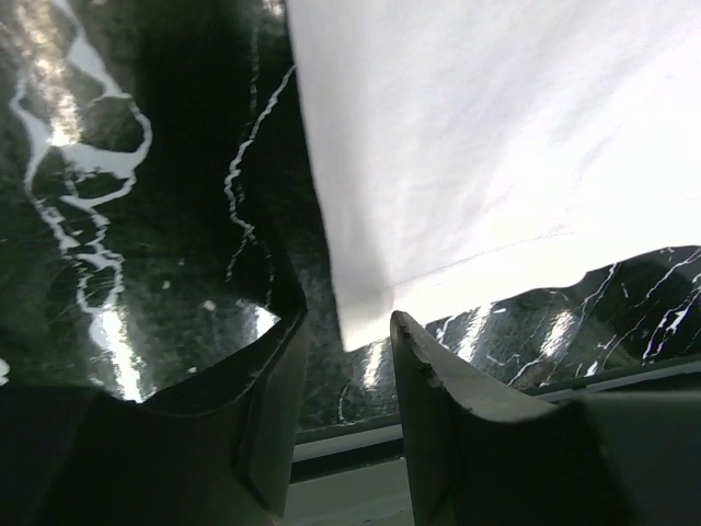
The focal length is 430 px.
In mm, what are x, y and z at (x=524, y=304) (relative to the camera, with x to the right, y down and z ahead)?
(76, 16, 189)

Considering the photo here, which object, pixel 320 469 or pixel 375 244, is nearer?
pixel 375 244

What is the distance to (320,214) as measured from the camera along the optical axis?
0.423 feet

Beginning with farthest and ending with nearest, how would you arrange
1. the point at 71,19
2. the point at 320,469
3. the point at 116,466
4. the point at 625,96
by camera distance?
the point at 320,469
the point at 625,96
the point at 71,19
the point at 116,466

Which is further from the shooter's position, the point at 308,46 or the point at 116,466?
the point at 308,46

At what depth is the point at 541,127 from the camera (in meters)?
0.132

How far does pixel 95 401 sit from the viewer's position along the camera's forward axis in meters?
0.036

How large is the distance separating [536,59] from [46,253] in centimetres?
14.2

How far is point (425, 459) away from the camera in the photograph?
84 millimetres

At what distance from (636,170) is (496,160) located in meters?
0.064

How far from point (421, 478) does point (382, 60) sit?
0.097m

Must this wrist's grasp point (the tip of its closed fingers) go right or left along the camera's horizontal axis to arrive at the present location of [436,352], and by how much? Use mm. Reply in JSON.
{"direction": "right", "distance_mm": 23}

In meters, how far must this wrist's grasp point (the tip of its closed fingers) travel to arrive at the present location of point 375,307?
0.014

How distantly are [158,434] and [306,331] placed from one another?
0.349 ft

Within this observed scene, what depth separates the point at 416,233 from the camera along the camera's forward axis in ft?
0.469

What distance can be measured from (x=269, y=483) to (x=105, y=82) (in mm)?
94

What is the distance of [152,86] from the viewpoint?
0.095 metres

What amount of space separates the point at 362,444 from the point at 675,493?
203mm

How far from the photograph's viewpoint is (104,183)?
0.341 ft

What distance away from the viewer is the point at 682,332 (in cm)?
26.0

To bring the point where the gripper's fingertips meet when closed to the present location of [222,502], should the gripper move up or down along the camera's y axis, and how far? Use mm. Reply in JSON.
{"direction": "down", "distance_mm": 18}

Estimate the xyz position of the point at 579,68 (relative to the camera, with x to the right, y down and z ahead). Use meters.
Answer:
(0.067, -0.058, 0.124)

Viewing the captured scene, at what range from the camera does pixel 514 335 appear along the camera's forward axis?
202 mm

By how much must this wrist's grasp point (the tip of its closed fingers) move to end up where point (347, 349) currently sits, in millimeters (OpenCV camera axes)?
(0, 13, 18)

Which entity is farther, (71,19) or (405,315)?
(405,315)

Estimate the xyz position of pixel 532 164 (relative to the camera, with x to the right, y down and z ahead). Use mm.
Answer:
(60, -34, 140)

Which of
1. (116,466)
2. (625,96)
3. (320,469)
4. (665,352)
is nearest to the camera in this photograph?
(116,466)
